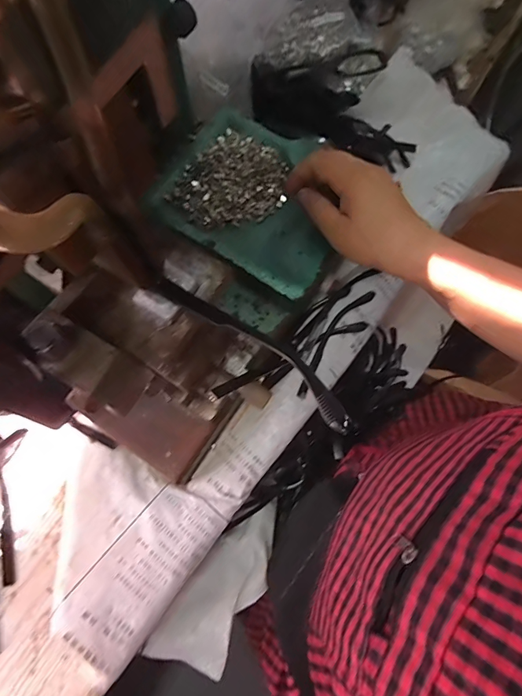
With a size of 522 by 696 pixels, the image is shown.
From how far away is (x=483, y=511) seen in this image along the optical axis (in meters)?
0.234

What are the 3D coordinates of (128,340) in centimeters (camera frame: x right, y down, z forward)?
(-8.0, -0.5, 23.5)

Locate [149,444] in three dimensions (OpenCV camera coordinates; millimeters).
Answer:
(-105, 91, 369)

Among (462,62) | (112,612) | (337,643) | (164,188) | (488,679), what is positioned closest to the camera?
(488,679)

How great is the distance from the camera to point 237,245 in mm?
408

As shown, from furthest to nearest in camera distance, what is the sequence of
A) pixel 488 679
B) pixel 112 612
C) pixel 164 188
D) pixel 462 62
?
pixel 462 62
pixel 164 188
pixel 112 612
pixel 488 679

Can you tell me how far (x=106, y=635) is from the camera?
35.7 centimetres

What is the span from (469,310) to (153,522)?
35.4cm

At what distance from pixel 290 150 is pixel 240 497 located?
0.380m

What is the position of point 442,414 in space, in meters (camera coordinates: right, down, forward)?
(0.229, 0.084, 0.493)

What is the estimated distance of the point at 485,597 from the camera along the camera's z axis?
8.00 inches

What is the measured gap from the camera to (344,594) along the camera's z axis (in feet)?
0.923

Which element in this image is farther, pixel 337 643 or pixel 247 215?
pixel 247 215

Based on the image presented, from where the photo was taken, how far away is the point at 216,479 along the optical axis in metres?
0.400

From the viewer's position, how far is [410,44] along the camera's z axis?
640 mm

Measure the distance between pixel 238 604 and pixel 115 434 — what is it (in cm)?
24.3

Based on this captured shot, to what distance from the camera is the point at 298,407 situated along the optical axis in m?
0.422

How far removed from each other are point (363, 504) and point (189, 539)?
0.564 feet

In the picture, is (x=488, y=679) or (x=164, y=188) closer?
(x=488, y=679)

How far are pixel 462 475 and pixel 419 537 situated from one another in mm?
51

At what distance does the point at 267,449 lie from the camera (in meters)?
0.411

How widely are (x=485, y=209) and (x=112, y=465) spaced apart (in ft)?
2.542
